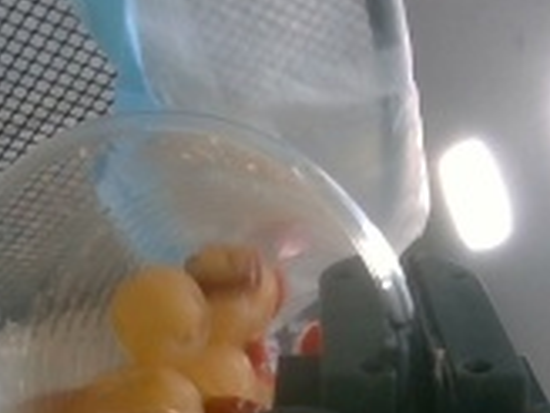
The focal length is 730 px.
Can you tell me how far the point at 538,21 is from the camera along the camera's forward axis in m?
2.596

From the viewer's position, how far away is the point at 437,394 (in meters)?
0.077

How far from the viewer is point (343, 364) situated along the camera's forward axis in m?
0.080

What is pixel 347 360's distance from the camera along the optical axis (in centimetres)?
8.1
